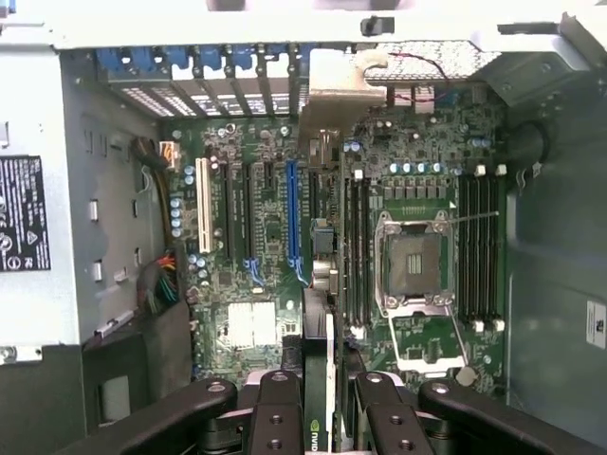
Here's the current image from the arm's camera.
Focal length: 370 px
Depth to point (521,70), please. Give it in millimetres. Reply in plain English.
Answer:
Close to 263 mm.
hey which is further back, point (158,343) or point (520,219)
Reply in plain English.
Answer:
Point (520,219).
From where this photo was taken, how far away is point (585,204)? Give it in millimetres. Reply in plain English.
Answer:
I'd say 261 mm.
State how much farther from the camera point (146,374) is than point (344,17). Give it in millimetres. Reply in plain English.
Answer:
I'd say 47 mm.
Range to point (220,216)? Give it in millimetres. Reply in plain English.
Answer:
It's about 352 mm away.
